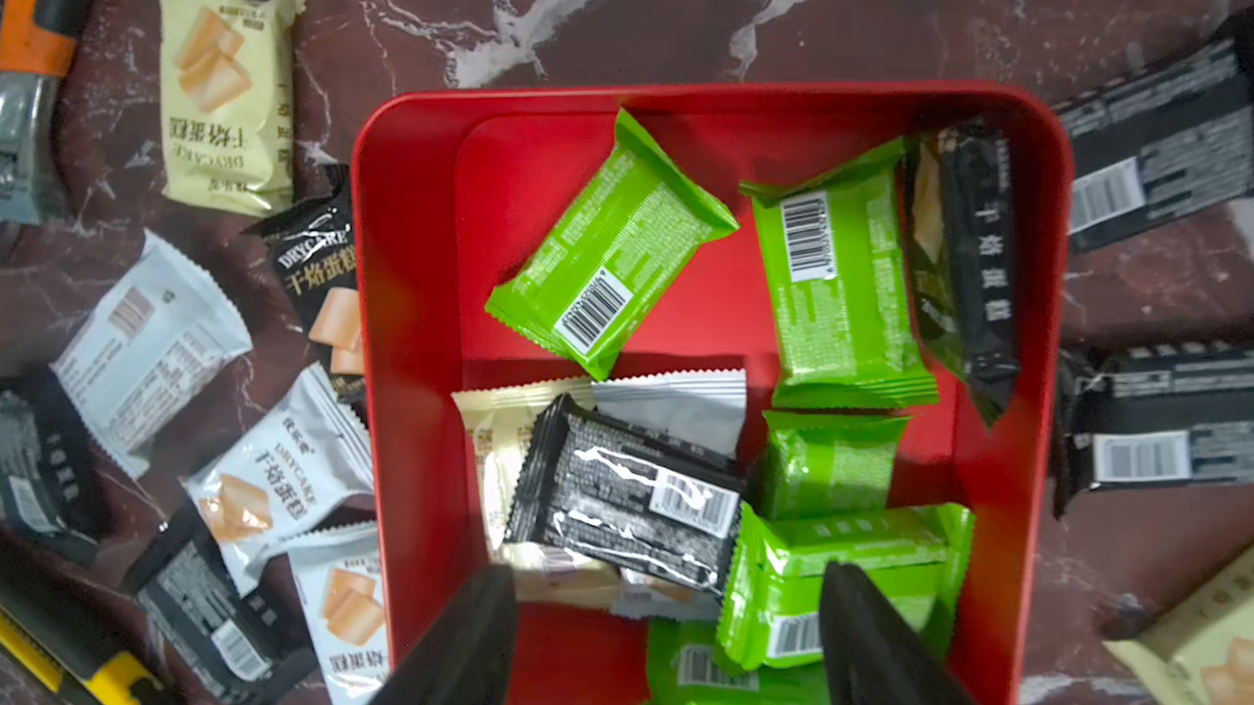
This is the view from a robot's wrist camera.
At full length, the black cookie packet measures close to 7.7 centimetres.
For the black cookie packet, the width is 4.4 centimetres.
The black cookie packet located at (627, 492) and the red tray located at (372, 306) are 9.7 centimetres apart.
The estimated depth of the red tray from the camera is 15.9 centimetres.
